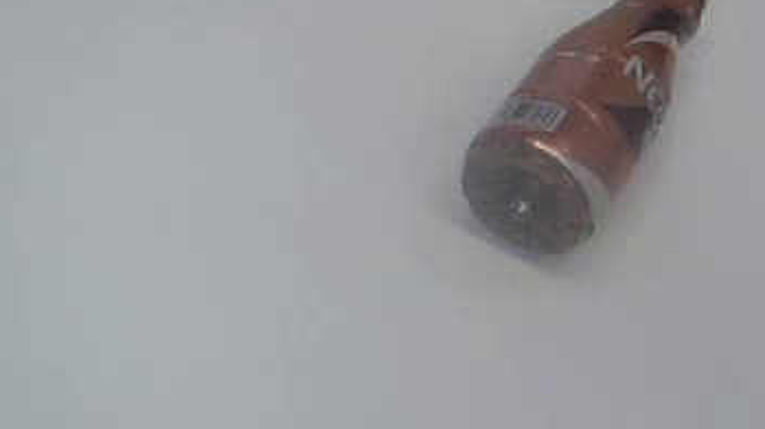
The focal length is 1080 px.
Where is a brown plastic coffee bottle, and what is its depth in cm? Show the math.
Pixel: (562, 145)
Edge pixels: (544, 53), (647, 137)
Apparent size = sqrt((647 - 544)**2 + (137 - 53)**2) = 133 px
Actual size ~ 5.2 cm
Distance = focal length * actual size / apparent size = 1080 * 5.2 / 133 = 42.2 cm
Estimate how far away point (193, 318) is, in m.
0.400
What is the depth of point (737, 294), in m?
0.417
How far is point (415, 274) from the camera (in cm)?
41.6
